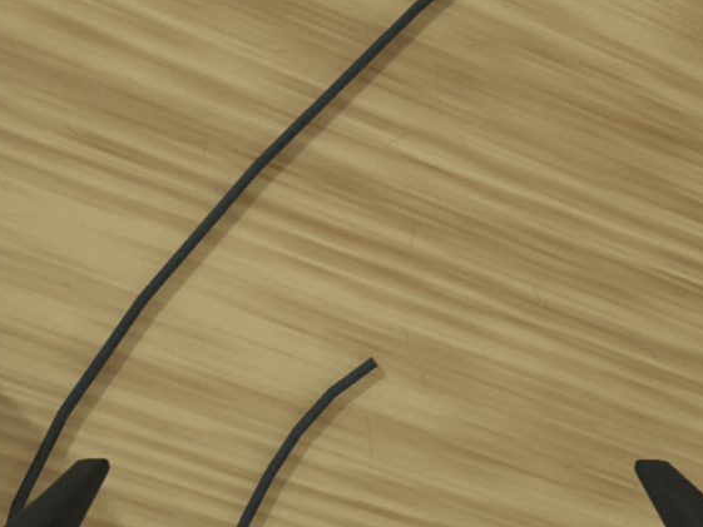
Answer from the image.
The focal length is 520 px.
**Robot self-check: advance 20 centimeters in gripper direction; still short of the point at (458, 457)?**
No.

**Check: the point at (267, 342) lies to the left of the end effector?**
Yes.

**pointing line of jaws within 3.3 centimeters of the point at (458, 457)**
No.

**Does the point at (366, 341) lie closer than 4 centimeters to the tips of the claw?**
No.

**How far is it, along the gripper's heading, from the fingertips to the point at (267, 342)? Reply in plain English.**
About 8.4 centimeters along the axis.

